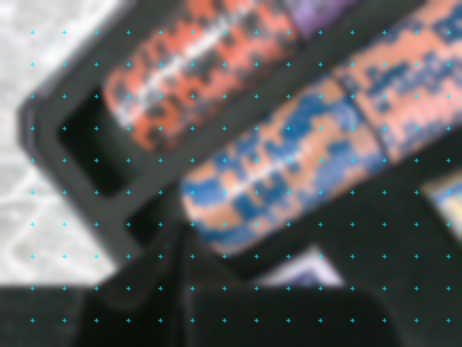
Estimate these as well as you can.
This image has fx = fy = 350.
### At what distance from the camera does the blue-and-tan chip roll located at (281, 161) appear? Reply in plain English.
Estimated at 11.6 centimetres.

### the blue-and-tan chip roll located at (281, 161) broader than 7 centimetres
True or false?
False.

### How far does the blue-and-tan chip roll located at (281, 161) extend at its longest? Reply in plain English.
I make the blue-and-tan chip roll located at (281, 161) about 6.7 centimetres.

